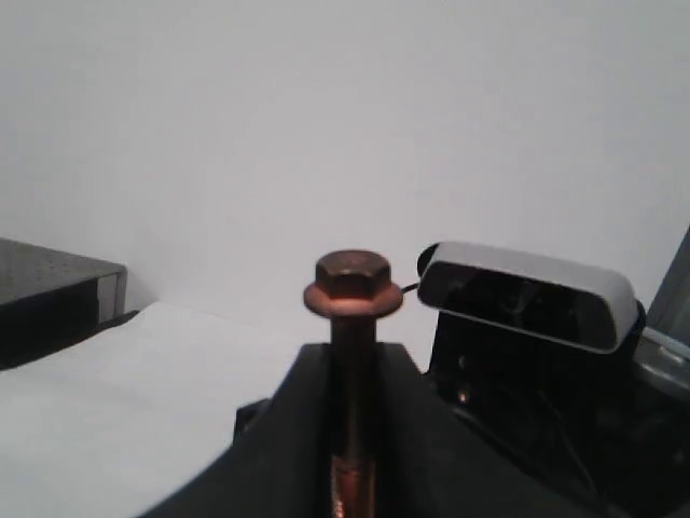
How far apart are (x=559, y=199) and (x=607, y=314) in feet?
1.70

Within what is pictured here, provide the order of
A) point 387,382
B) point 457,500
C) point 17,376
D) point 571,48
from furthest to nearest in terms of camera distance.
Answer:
point 571,48
point 17,376
point 387,382
point 457,500

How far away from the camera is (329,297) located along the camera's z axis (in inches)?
3.95

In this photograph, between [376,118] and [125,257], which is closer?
[376,118]

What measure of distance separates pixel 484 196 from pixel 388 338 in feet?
0.73

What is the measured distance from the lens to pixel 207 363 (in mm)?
628

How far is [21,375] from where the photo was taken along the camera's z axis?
0.54m

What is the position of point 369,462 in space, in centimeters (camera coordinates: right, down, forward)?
(0.5, 4.6, 11.0)

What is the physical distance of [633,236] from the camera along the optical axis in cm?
63.2

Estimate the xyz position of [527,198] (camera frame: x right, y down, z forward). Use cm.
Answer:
(22.3, -4.6, 65.4)

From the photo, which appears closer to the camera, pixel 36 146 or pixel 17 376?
pixel 17 376

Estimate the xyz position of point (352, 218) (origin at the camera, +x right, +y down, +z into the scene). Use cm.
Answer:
(0.9, -2.3, 70.2)

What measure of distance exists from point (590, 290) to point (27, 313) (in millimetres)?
634

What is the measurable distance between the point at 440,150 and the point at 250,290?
1.056 ft

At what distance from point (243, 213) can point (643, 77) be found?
51.6 cm

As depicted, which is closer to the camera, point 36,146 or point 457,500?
point 457,500

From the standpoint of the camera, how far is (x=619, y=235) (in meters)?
0.64

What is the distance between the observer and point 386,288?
0.10 m

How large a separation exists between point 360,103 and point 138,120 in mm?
315

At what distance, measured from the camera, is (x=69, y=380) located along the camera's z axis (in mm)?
543

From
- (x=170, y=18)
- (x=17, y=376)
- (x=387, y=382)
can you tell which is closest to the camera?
(x=387, y=382)

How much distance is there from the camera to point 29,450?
43.0cm

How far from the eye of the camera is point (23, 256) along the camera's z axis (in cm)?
75.4
